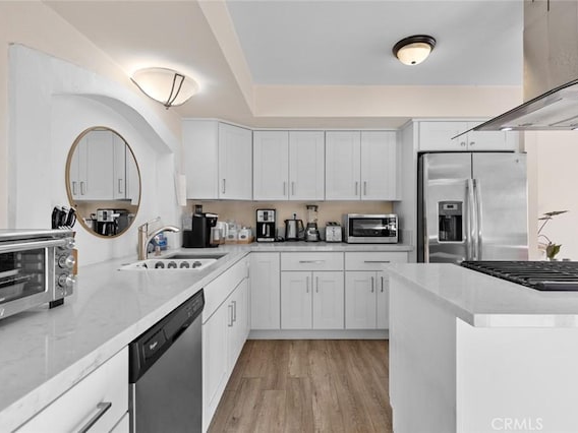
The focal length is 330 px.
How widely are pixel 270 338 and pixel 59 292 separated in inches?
101

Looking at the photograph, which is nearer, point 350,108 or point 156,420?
point 156,420

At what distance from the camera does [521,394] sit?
3.39ft

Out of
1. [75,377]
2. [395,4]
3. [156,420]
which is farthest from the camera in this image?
[395,4]

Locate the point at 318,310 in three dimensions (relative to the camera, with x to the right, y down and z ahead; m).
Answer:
(0.29, 0.93, 3.29)

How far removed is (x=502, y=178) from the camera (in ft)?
10.1

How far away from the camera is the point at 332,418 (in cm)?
200

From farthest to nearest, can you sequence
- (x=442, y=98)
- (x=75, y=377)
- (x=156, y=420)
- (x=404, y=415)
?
(x=442, y=98) > (x=404, y=415) > (x=156, y=420) > (x=75, y=377)

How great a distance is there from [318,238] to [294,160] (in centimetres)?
92

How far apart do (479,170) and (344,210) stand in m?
1.47

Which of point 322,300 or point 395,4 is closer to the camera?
point 395,4

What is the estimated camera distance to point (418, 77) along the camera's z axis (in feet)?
9.90

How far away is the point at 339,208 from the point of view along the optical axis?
394 cm

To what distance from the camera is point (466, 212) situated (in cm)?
306

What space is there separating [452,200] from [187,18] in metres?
2.64

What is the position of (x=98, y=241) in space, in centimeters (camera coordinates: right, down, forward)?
(-117, 15, 208)

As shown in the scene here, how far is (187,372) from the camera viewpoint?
1413 millimetres

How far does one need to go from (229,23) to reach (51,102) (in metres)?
1.17

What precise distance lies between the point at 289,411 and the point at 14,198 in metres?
1.84

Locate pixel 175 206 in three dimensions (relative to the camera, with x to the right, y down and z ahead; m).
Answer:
(-1.03, -0.09, 3.07)

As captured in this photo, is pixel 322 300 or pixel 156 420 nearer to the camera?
pixel 156 420

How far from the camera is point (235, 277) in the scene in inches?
101

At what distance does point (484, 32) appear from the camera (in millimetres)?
2257
